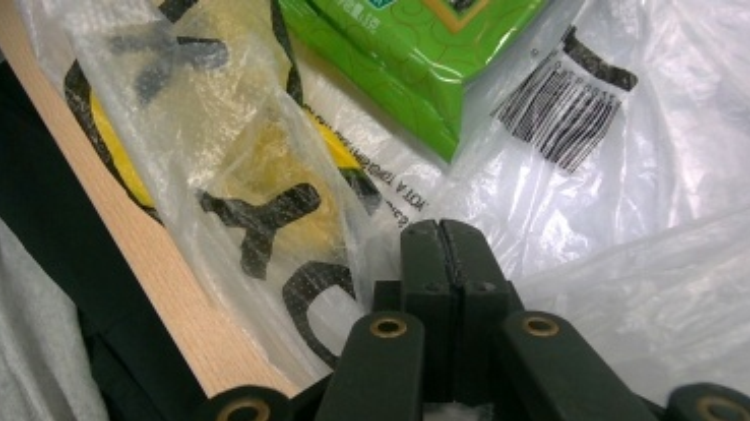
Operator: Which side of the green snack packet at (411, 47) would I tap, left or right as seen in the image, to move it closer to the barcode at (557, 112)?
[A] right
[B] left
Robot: [B]
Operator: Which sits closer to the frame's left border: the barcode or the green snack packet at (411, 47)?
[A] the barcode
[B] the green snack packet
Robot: [B]
